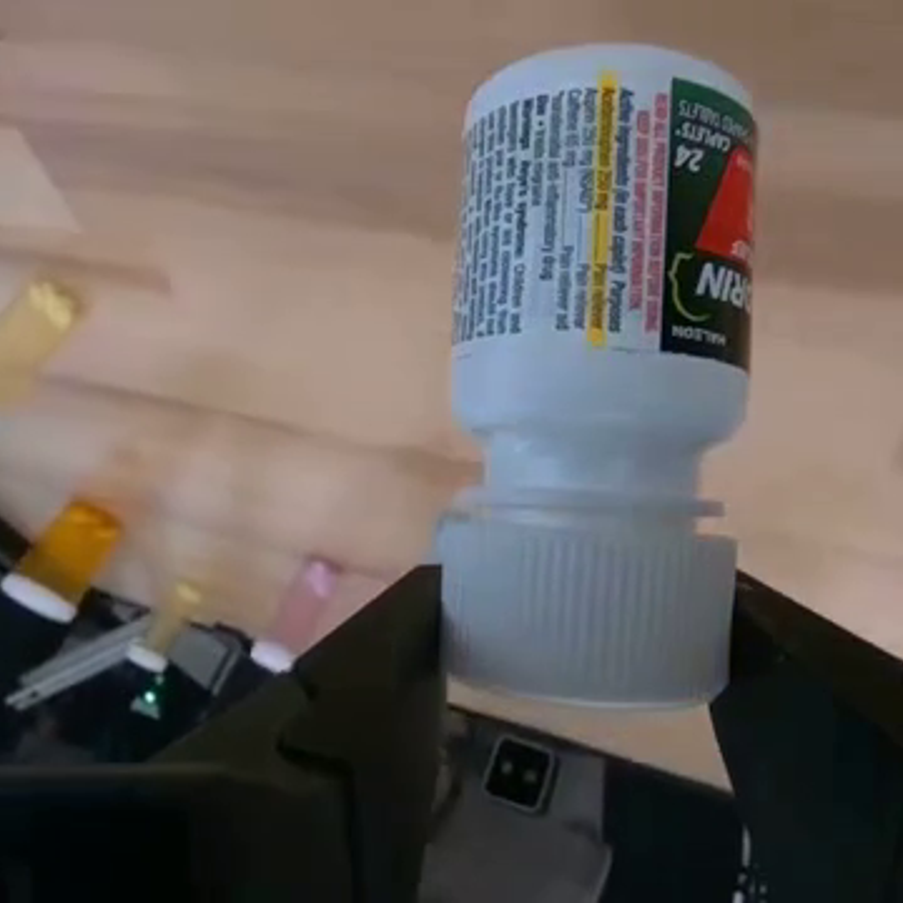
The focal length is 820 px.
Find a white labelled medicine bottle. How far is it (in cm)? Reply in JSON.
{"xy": [608, 134], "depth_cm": 8.3}
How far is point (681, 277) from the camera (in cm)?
8.3
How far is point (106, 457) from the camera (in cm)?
45.1
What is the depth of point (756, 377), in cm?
22.6
